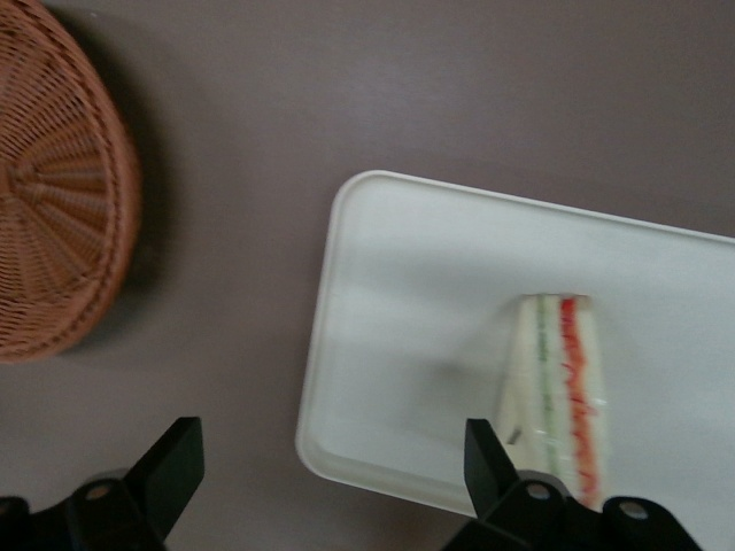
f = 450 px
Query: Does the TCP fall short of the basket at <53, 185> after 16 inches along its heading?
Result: No.
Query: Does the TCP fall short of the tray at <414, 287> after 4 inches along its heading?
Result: Yes.
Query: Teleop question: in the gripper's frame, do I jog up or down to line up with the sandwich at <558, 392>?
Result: down
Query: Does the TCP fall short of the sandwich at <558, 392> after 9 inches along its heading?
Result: No.
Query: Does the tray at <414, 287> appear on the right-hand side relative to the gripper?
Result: Yes.
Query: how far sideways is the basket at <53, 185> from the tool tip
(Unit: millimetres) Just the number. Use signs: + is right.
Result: -243
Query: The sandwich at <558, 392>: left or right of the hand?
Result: right
